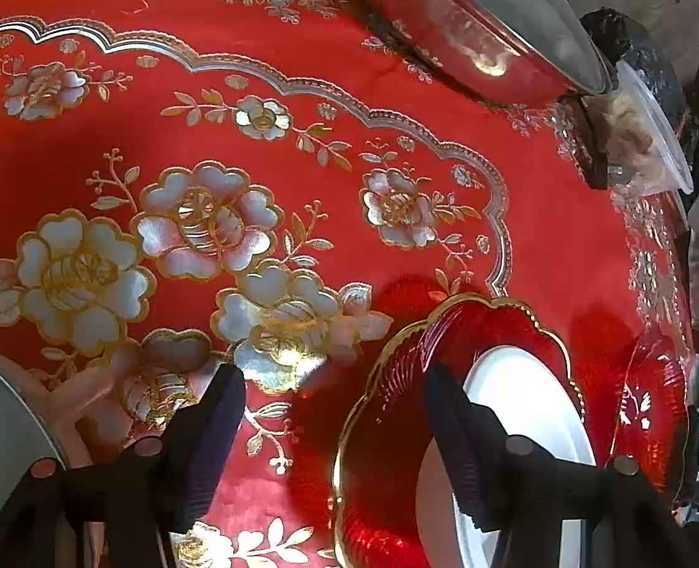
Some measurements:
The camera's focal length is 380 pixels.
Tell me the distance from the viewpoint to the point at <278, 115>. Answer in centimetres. About 18.0 cm from the camera.
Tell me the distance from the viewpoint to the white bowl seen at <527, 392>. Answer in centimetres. About 14.3 cm from the camera.
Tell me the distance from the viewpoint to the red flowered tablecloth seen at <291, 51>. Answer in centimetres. About 19.5 cm from the camera.
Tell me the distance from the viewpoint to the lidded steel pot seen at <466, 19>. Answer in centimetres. About 17.9 cm from the camera.
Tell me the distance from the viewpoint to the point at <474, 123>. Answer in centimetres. About 25.1 cm from the camera.
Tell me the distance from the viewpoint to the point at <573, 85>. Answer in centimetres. About 19.5 cm from the camera.
